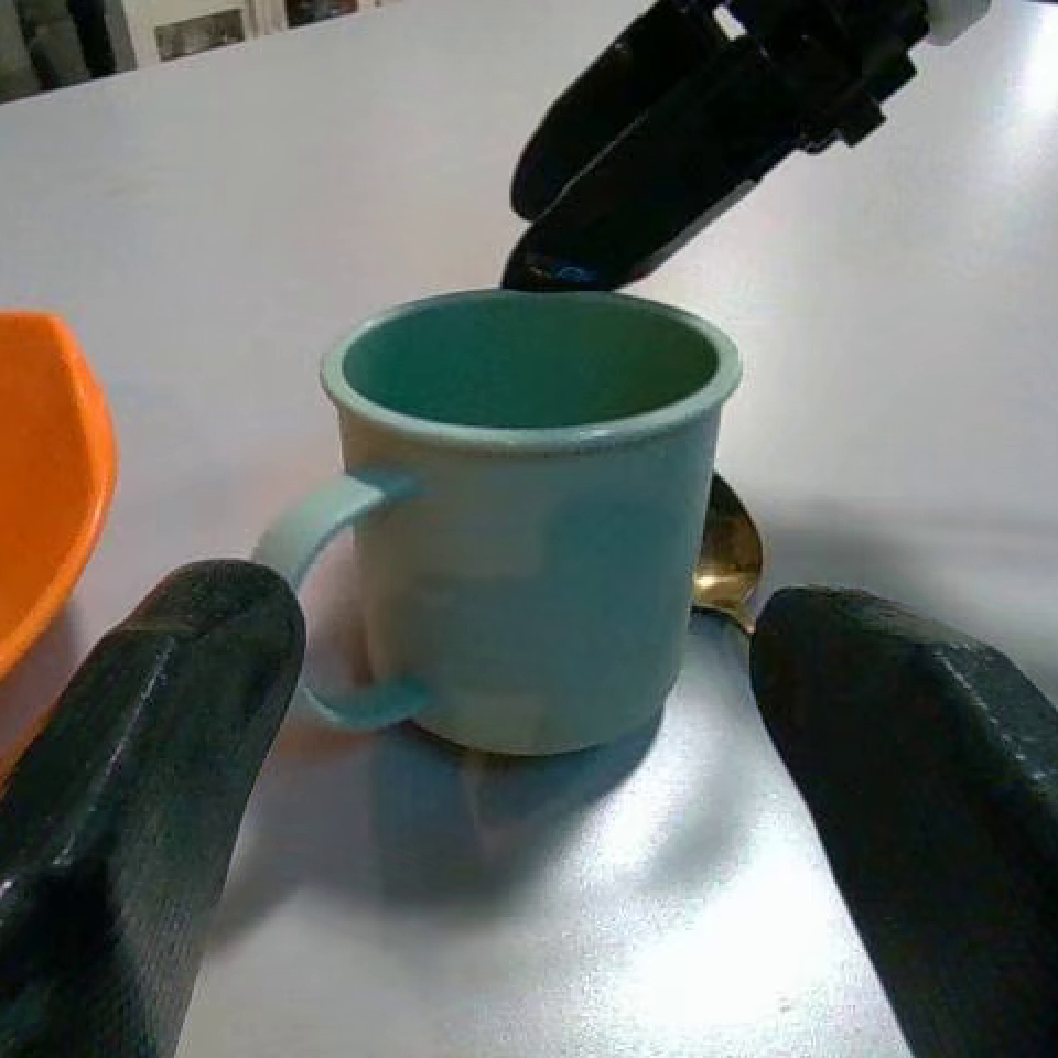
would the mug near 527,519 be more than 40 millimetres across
yes
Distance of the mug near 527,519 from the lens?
6.4 inches
